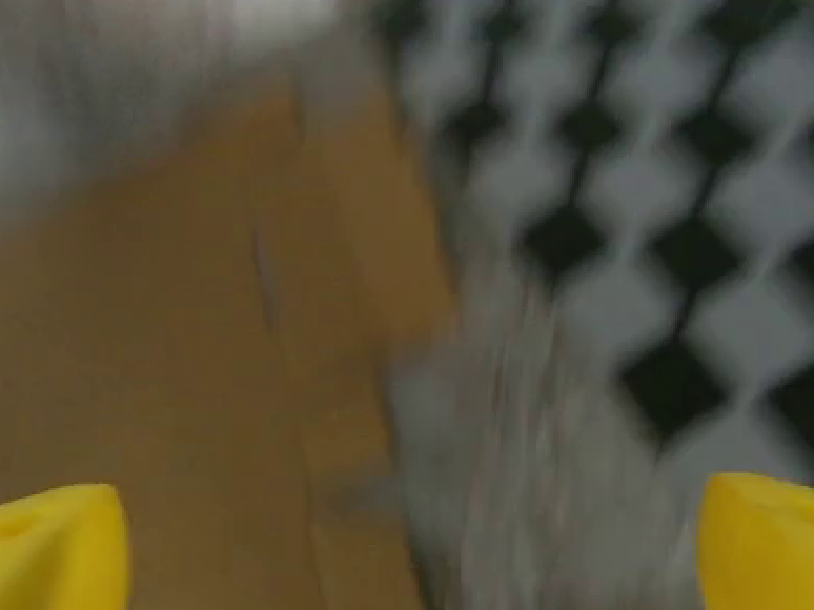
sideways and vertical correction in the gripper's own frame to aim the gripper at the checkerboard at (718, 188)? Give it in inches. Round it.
right 5 in / down 3 in
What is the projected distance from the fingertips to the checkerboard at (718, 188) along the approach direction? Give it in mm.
roughly 253 mm
